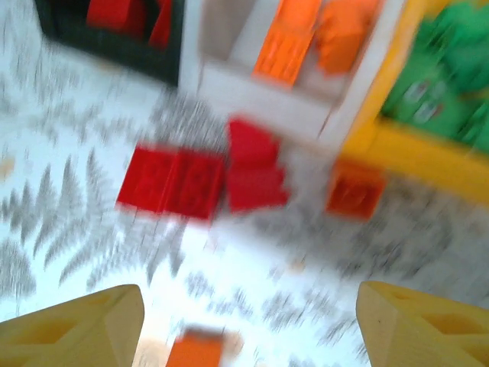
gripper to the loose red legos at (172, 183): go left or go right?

Left.

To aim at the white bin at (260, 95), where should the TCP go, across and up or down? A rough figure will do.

Right 0.01 meters, up 0.04 meters.

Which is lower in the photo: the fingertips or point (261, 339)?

Point (261, 339).

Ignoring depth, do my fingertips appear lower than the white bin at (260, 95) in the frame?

Yes.

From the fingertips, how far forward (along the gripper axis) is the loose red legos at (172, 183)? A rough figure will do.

0.12 meters.

